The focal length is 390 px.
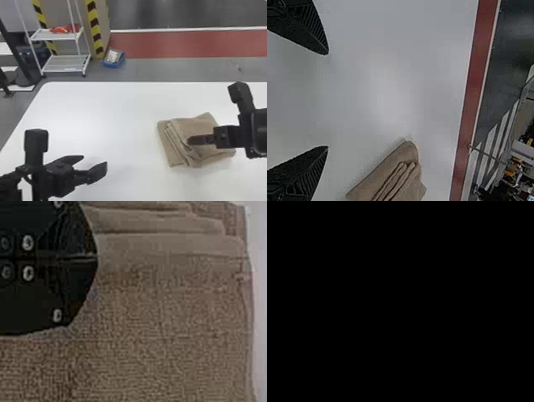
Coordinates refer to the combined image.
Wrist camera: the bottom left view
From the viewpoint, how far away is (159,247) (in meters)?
0.263

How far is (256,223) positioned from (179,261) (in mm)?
100

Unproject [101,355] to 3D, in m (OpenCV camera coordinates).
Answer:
(-0.017, 0.031, 0.244)

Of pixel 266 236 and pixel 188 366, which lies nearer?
pixel 188 366

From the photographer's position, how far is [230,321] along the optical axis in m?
0.265

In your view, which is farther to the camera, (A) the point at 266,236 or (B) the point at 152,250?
(A) the point at 266,236

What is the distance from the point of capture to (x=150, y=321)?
25.5 cm

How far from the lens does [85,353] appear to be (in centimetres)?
24.3

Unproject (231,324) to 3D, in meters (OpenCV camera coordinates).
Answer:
(0.067, 0.017, 0.265)

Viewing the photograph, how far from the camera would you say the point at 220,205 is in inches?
11.72

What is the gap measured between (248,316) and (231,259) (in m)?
0.042

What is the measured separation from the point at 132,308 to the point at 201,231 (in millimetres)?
75

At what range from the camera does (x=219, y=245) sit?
27.4 centimetres

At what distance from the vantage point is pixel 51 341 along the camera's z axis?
0.793ft

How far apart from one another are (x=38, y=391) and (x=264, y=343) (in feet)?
0.502

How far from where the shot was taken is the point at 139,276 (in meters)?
0.259

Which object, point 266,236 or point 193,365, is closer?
point 193,365

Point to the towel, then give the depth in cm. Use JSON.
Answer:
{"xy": [110, 373], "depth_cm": 24.1}
